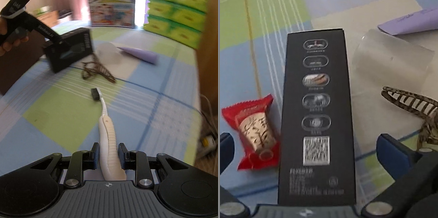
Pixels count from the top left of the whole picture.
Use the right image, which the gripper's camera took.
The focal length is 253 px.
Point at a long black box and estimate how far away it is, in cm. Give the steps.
Pixel: (316, 116)
Endpoints: (282, 118), (351, 117)
Size in the image = √((351 - 282)² + (118 - 117)²) = 69 px
Actual size ≈ 4.2 cm
Distance from the camera = focal length · actual size / size in the image = 253 · 4.2 / 69 = 15.4 cm
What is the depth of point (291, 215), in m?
0.058
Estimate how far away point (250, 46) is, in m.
0.297
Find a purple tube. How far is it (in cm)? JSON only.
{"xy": [426, 18], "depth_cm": 25.5}
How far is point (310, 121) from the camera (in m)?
0.150
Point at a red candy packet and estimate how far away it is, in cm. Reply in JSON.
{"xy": [253, 130], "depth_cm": 20.9}
